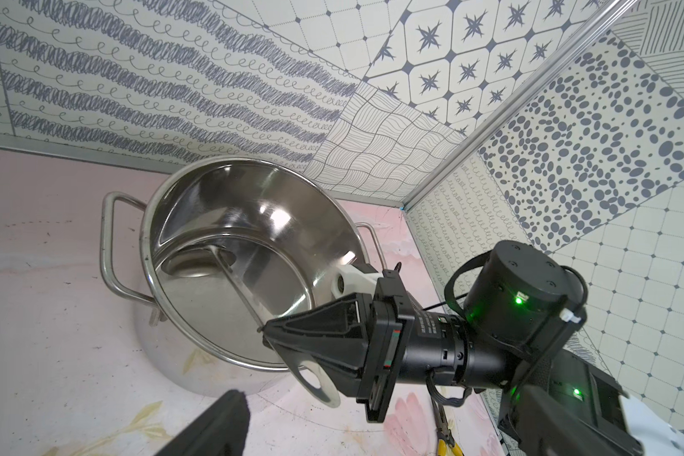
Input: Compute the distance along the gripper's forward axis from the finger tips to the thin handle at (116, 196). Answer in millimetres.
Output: 182 mm
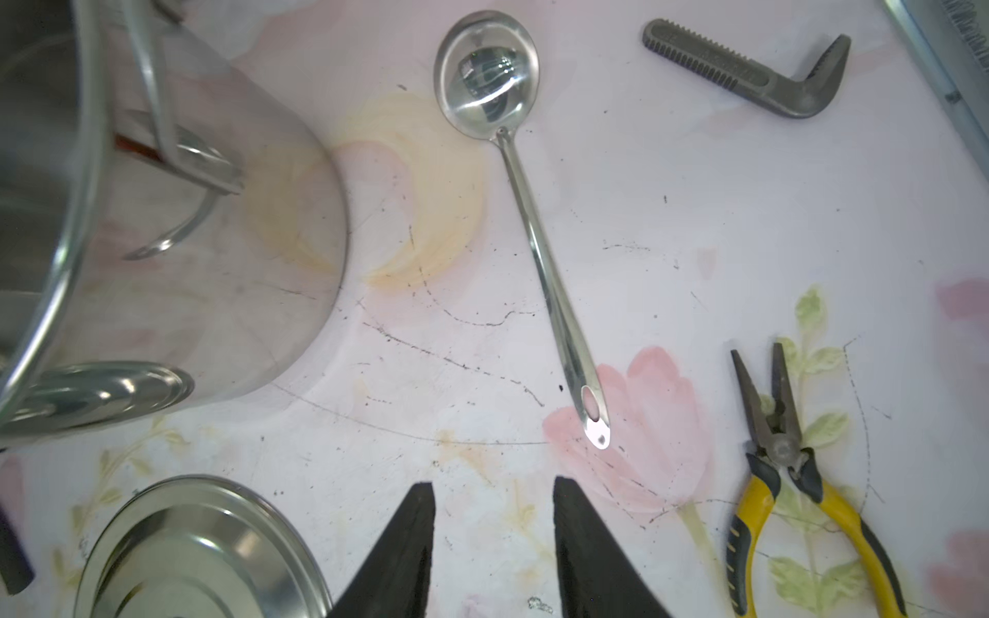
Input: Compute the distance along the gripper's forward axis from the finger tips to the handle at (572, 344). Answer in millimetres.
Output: 149 mm
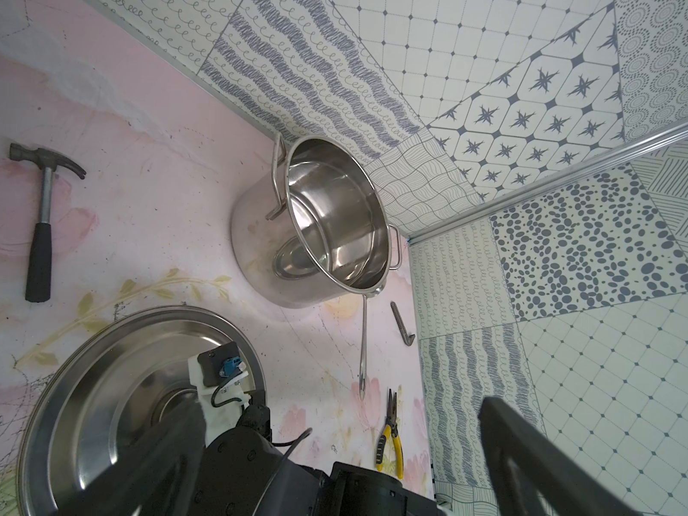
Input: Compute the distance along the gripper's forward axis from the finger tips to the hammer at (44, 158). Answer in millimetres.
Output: 283 mm
